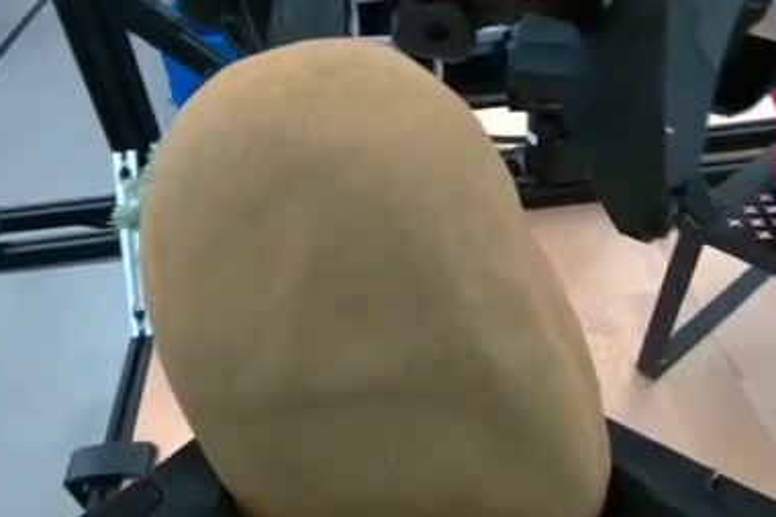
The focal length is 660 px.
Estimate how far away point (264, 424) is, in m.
0.072
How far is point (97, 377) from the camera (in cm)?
163.2
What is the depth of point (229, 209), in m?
0.068
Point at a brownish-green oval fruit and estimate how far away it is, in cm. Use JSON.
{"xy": [372, 350], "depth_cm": 6.9}
